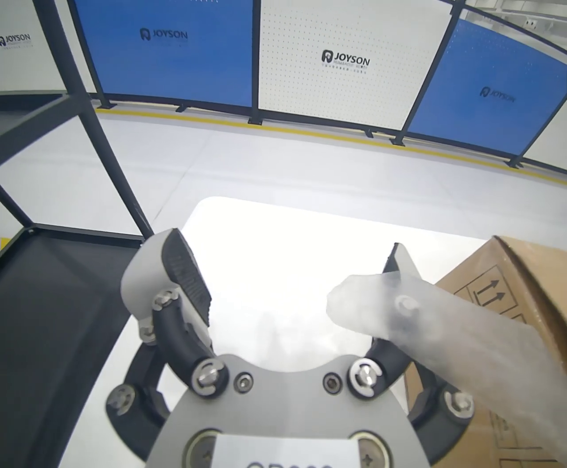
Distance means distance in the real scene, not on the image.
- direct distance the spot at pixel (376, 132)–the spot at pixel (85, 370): 268 cm
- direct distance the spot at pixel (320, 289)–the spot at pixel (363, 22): 215 cm
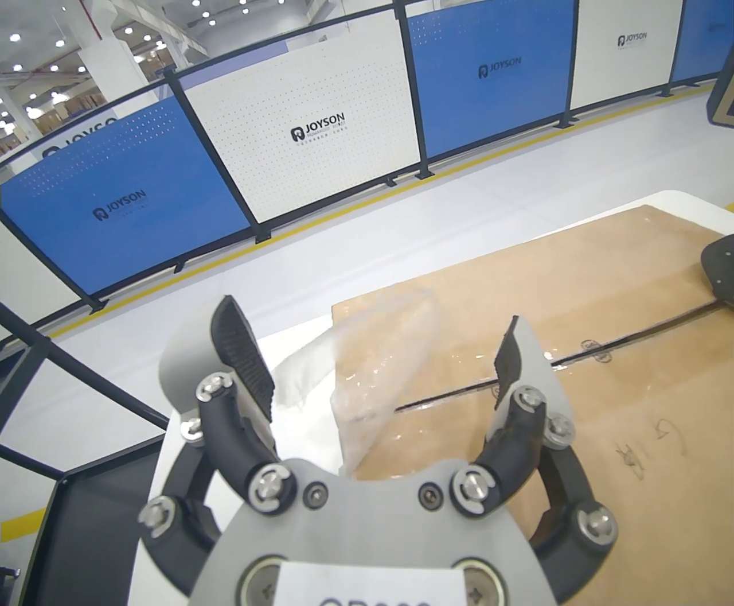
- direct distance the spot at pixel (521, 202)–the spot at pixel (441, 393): 195 cm
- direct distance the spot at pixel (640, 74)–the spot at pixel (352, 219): 328 cm
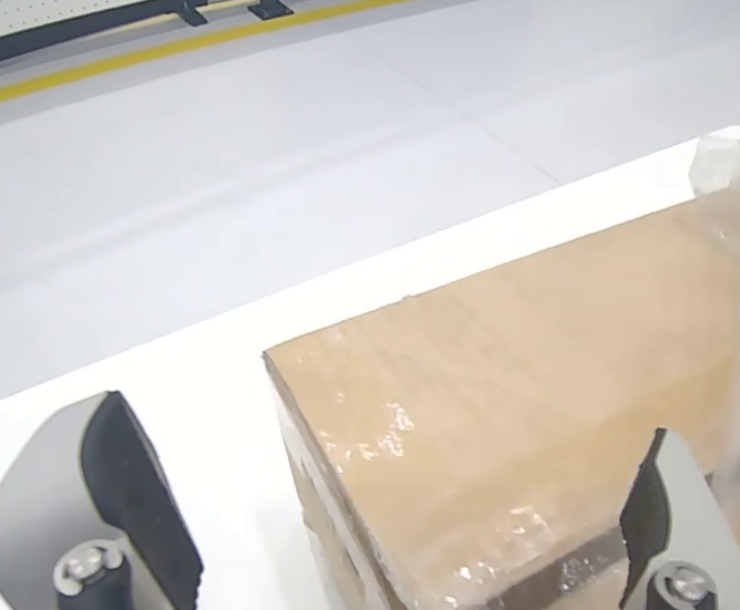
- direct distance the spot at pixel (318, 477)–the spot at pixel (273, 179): 153 cm
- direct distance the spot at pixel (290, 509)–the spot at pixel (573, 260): 22 cm
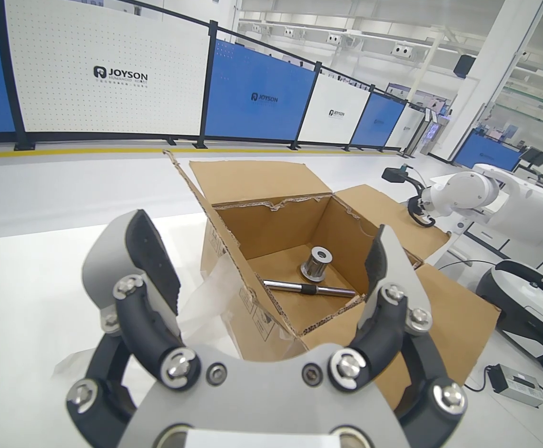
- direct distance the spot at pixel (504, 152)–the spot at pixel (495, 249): 507 cm
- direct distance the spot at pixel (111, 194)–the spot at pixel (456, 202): 183 cm
